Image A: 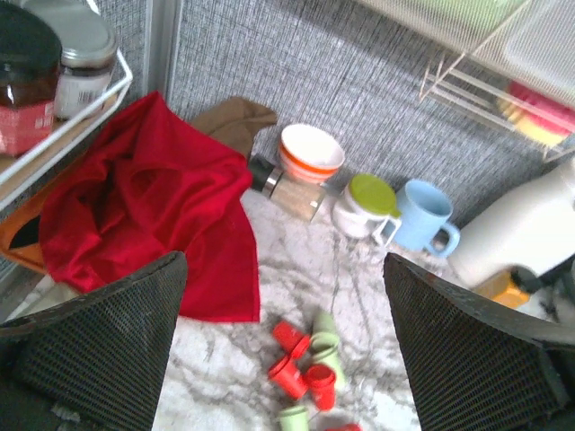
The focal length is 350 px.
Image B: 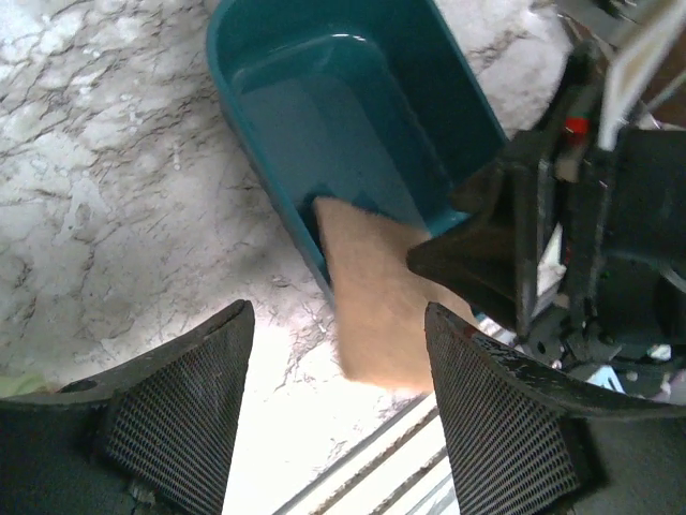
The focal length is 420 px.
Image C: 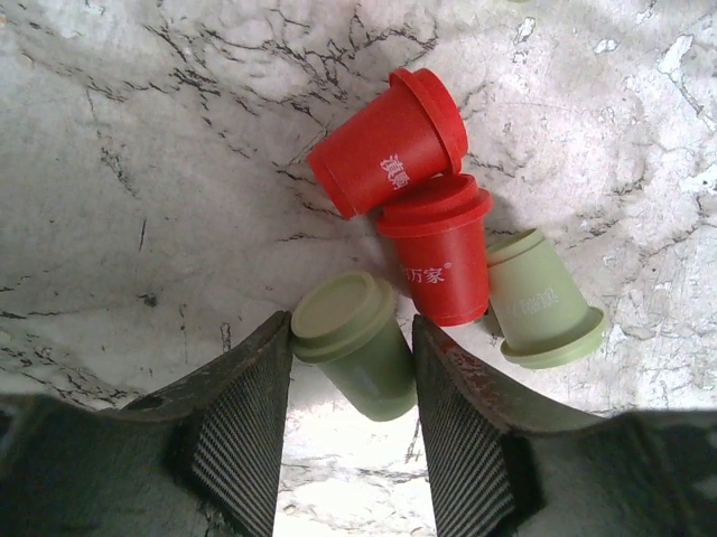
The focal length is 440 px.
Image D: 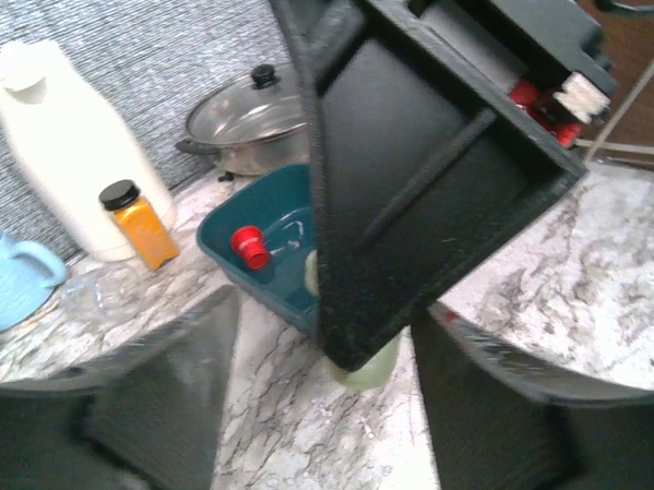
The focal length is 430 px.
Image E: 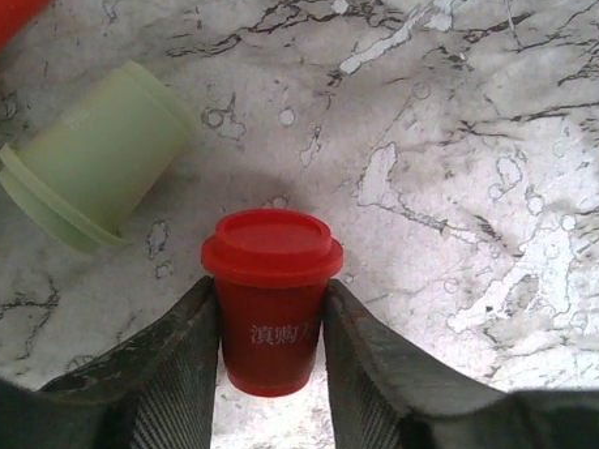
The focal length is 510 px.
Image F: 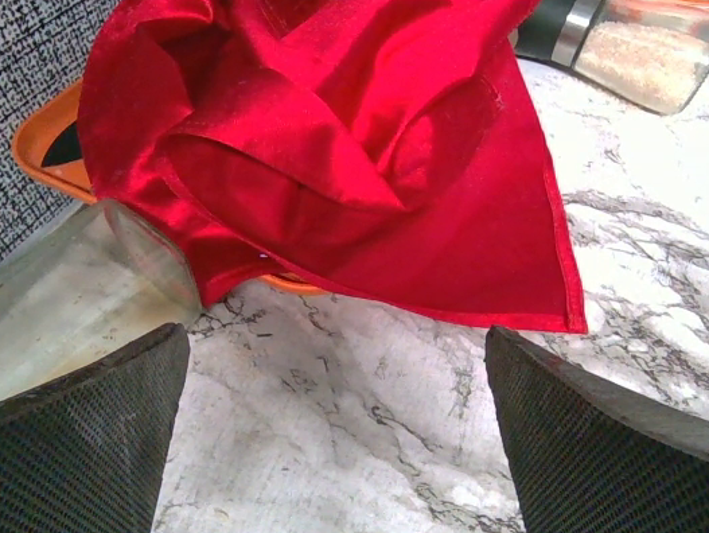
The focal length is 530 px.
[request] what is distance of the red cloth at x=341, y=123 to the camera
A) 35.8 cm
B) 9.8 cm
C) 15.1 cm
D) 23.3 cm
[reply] D) 23.3 cm
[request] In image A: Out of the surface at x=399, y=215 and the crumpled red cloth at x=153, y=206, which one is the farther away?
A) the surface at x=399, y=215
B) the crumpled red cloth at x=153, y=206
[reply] A) the surface at x=399, y=215
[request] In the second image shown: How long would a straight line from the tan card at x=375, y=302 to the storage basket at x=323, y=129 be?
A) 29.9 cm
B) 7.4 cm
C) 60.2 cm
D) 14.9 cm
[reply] D) 14.9 cm
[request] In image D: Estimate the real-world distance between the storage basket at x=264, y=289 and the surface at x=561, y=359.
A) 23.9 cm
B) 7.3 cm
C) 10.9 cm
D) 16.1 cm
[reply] A) 23.9 cm
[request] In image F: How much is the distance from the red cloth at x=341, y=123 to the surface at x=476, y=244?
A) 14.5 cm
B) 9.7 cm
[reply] B) 9.7 cm
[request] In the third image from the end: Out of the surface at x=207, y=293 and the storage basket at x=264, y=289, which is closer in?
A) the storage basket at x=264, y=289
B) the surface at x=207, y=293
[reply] A) the storage basket at x=264, y=289
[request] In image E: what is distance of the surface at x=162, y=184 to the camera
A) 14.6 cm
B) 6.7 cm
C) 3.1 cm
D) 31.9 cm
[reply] A) 14.6 cm
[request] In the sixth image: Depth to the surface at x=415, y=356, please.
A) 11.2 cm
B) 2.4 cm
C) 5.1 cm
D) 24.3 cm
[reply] D) 24.3 cm
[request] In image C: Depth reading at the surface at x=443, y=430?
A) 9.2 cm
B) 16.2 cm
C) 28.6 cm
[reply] A) 9.2 cm
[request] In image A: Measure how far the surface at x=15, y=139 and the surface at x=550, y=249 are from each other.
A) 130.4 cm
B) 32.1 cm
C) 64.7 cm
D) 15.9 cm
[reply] C) 64.7 cm
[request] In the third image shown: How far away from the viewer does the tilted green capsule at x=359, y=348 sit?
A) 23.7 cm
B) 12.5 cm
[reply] B) 12.5 cm
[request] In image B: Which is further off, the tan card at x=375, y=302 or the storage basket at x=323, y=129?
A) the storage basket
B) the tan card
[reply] A) the storage basket
